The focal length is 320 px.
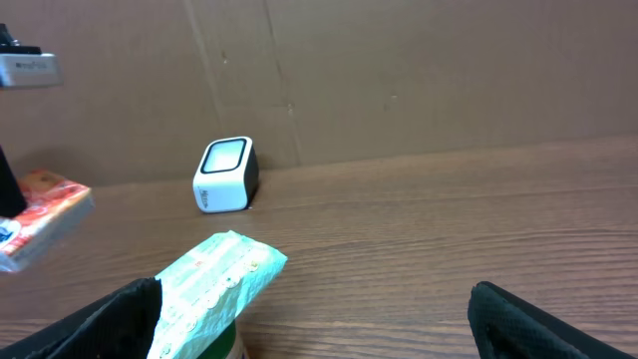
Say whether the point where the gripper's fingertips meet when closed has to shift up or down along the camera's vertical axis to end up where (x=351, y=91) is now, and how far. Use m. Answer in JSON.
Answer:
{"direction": "up", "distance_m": 0.189}

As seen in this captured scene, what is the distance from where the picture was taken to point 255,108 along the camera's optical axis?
2.036 ft

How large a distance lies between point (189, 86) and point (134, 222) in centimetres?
27.3

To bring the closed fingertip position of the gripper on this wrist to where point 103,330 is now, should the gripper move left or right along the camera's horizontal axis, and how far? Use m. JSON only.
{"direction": "left", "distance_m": 0.047}

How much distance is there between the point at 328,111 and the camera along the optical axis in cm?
60.0

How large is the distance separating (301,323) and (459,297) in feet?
0.50

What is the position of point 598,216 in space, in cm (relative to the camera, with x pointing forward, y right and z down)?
(36.7, 32.3, 4.4)

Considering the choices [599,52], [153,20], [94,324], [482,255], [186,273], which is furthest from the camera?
[153,20]

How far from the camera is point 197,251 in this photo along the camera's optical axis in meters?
0.26

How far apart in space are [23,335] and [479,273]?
1.647ft

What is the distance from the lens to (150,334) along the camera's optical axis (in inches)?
3.57

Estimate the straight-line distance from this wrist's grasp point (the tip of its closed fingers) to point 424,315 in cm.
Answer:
23.9

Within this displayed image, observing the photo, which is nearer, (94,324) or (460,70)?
(94,324)

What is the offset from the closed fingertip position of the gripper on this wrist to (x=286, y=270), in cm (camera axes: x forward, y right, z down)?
(28.7, -3.5, 7.4)

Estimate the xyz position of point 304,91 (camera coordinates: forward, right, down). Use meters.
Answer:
(0.589, -0.021, -0.158)

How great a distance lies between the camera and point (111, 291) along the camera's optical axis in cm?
40.3

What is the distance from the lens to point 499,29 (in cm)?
49.5

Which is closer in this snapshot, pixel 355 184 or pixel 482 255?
pixel 482 255

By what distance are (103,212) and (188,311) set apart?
533 millimetres

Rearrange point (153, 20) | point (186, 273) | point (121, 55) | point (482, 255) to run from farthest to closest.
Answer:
point (121, 55) > point (153, 20) > point (482, 255) > point (186, 273)

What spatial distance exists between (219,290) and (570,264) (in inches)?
12.93

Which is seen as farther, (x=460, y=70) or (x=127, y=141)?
(x=127, y=141)

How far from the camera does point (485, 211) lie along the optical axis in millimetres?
411

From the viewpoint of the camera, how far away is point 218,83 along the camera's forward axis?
610mm

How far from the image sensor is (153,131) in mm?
683

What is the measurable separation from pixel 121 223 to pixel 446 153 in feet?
1.95

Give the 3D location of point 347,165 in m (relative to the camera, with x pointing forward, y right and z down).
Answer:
(0.620, 0.060, -0.025)
